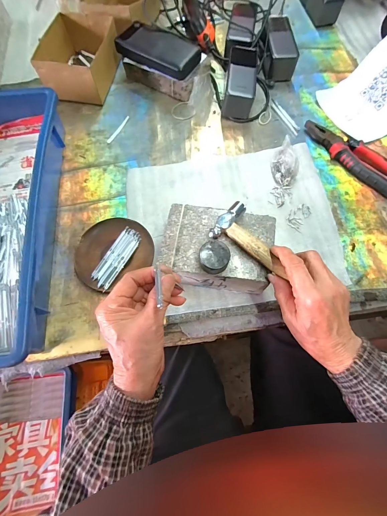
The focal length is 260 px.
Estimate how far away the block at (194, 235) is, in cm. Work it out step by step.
Edges: (165, 226), (273, 241)
Real size ≈ 15.6 cm
Apparent size = √((273 − 165)² + (241 − 226)²) = 109 px
Distance from the camera = focal length × real size ÷ apparent size = 260 × 15.6 ÷ 109 = 37.2 cm
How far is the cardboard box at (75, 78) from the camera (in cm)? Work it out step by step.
Edges: (75, 13), (75, 102)
Real size ≈ 17.4 cm
Apparent size = 102 − 13 = 89 px
Distance from the camera = focal length × real size ÷ apparent size = 260 × 17.4 ÷ 89 = 50.8 cm
